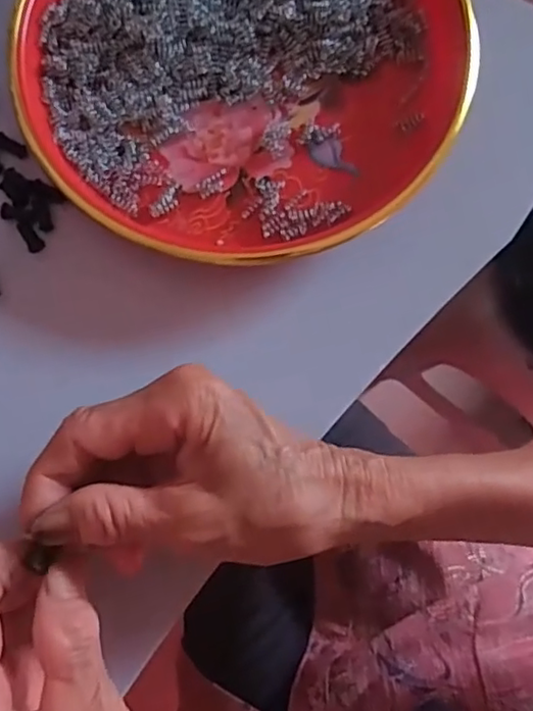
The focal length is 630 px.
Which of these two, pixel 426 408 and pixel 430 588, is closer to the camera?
pixel 430 588

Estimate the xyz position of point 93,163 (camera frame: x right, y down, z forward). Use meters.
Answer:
(-0.085, -0.095, 0.304)

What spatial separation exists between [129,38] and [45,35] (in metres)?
0.042

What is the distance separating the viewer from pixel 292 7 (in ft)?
1.026

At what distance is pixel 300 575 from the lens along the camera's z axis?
44.6 centimetres

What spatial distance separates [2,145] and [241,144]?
0.122 m

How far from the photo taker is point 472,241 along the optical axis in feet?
1.097

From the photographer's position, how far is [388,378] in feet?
3.297

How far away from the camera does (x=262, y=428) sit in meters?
0.231

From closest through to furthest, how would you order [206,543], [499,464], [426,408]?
[206,543]
[499,464]
[426,408]

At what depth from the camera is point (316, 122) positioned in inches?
12.44

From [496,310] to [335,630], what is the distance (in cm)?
45.3

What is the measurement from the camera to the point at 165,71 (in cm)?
31.2

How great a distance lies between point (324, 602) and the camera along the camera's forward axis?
1.439ft

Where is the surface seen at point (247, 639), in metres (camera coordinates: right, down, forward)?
(-0.014, 0.195, 0.441)

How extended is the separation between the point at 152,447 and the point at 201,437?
0.020 m

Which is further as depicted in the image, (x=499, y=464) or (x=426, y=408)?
(x=426, y=408)

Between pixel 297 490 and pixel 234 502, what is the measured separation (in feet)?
0.075

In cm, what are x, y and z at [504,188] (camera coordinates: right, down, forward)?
(12.7, -9.0, 34.0)

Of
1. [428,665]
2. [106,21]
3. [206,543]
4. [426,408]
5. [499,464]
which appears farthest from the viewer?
[426,408]

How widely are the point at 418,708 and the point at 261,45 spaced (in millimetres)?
379

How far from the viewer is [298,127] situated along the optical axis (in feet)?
1.040

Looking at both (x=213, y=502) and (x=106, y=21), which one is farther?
(x=106, y=21)
